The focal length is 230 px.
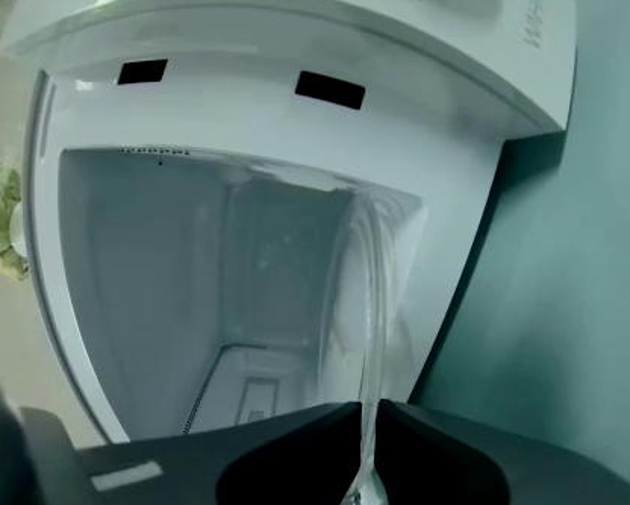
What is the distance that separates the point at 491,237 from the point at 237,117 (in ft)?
0.42

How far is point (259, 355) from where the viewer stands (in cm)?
38.4

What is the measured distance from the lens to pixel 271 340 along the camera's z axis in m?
0.40

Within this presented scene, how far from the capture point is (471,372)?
0.09 m

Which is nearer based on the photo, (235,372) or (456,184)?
(456,184)

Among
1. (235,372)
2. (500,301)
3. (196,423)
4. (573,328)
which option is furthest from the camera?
(235,372)

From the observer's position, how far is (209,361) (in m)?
0.34

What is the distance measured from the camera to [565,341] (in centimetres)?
4.5

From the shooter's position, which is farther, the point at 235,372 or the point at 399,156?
the point at 235,372

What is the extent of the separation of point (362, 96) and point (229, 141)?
0.171ft

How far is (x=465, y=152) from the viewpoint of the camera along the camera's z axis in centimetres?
8.3

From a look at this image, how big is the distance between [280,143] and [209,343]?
13.89 inches

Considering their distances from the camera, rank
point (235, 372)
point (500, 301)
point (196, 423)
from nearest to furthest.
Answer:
1. point (500, 301)
2. point (196, 423)
3. point (235, 372)

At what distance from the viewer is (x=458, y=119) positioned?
0.258 ft

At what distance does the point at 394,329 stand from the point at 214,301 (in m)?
0.32

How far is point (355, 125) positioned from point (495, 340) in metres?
0.11

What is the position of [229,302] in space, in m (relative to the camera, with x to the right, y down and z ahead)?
(-0.144, 0.079, 0.379)

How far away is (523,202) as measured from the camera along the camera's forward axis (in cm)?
7.9

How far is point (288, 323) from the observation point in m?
0.39

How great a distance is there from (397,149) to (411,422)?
0.348ft

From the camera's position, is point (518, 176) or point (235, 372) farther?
point (235, 372)

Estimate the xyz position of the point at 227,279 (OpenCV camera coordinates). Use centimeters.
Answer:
(-14.1, 4.1, 37.0)

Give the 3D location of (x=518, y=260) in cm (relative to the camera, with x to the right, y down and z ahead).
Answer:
(8.9, 0.0, 7.6)
